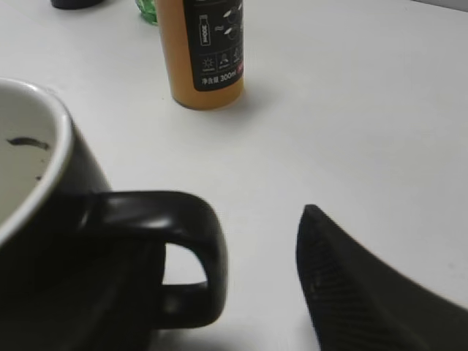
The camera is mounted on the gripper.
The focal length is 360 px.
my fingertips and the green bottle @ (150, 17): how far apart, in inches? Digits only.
10.8
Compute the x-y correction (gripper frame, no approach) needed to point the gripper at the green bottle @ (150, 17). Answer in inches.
2.7 left, 2.2 up
